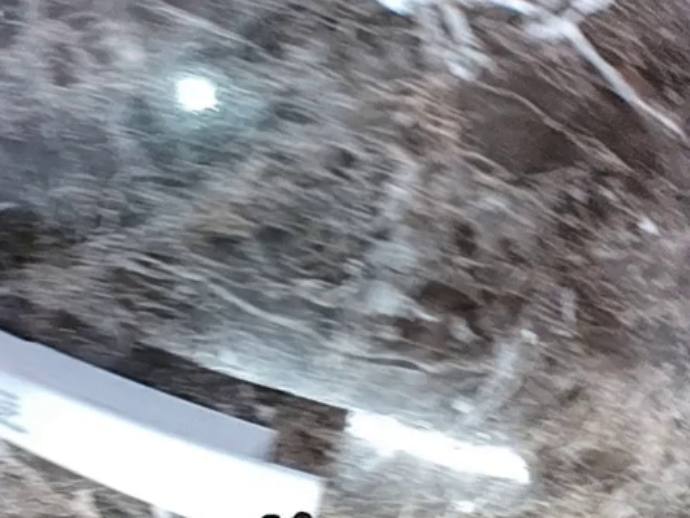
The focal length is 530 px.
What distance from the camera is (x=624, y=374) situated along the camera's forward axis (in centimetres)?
14.0

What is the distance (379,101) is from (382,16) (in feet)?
0.08

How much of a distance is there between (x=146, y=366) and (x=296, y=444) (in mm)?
60

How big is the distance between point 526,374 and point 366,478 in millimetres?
61

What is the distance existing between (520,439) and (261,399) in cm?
8.3

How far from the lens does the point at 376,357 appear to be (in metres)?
0.16

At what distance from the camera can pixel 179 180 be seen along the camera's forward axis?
16.2 cm

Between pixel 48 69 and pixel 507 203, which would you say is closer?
pixel 507 203

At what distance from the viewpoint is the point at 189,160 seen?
16.0 centimetres

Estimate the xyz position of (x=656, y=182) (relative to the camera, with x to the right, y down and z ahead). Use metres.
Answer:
(0.088, -0.021, 0.131)

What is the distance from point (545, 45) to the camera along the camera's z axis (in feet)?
0.43

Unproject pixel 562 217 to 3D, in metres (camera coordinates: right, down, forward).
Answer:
(0.060, -0.011, 0.138)

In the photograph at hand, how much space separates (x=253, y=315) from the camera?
0.534 ft

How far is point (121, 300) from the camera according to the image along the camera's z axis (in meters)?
0.17

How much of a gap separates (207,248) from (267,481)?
0.07 m

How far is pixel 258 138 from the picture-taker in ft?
0.51

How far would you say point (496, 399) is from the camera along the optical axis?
14.9 cm

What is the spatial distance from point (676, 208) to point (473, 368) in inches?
2.95

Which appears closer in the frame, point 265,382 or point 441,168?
point 441,168

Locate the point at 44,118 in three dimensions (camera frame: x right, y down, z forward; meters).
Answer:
(-0.111, -0.053, 0.171)
